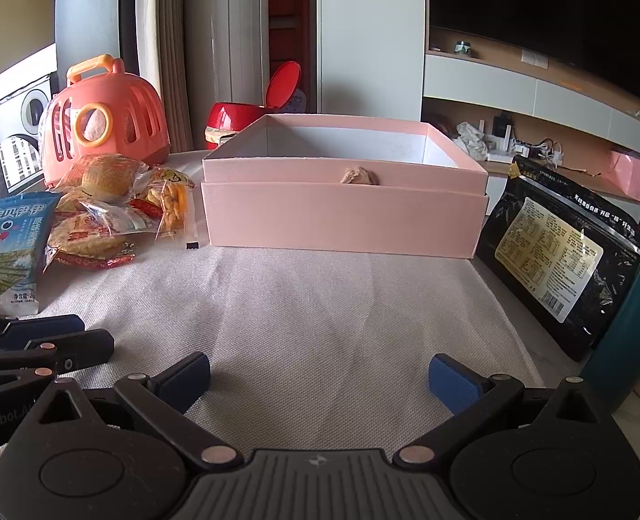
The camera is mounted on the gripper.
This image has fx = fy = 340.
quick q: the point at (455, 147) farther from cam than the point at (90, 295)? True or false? True
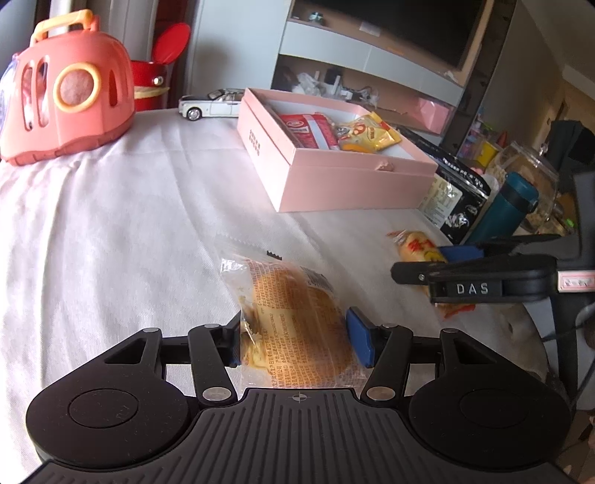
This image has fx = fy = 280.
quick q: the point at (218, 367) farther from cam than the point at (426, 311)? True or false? False
